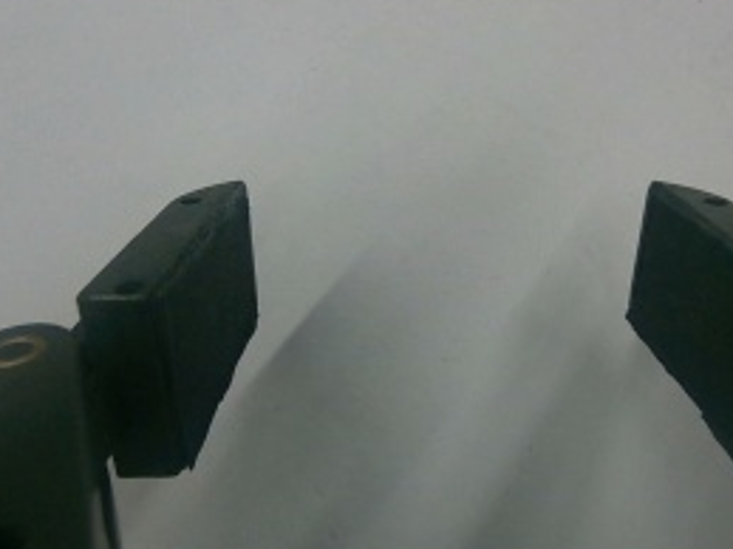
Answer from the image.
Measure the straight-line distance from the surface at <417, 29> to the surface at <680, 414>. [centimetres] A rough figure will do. 11
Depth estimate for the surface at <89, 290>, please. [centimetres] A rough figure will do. 7
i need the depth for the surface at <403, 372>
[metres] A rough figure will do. 0.11
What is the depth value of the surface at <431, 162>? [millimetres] 132
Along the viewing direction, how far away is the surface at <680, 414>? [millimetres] 105
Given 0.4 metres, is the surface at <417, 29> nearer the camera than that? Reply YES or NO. YES
